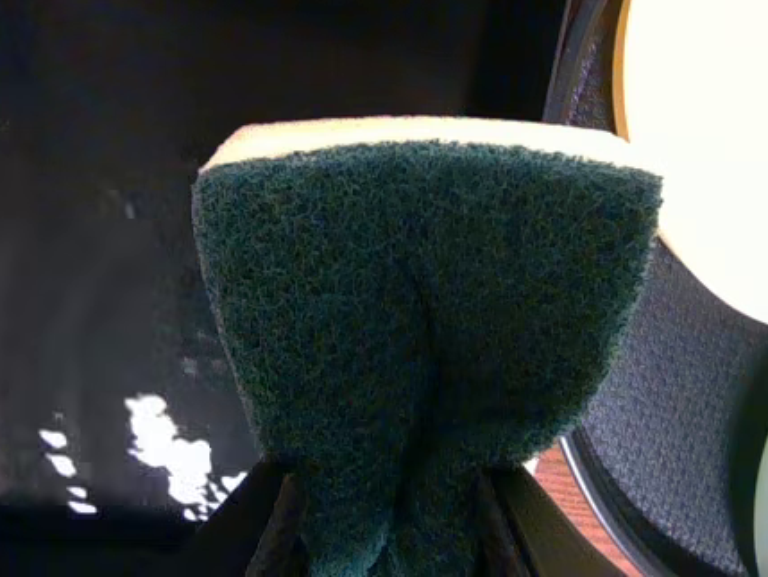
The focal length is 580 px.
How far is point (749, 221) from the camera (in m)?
0.22
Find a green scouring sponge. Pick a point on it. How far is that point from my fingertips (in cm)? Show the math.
Where the fingertips would meet: at (379, 461), depth ~ 9.5 cm
Green scouring sponge: at (423, 244), depth ~ 7.2 cm
Ahead = object depth - fingertip depth = 7.2 - 9.5 = -2.3 cm
Right of the fingertips ~ 0.6 cm
Down from the fingertips ~ -3.5 cm
Total distance = sqrt(ahead**2 + right**2 + down**2) = sqrt((-2.3)**2 + 0.6**2 + (-3.5)**2) = 4.2 cm
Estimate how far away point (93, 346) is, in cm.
18.3
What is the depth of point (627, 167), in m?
0.07
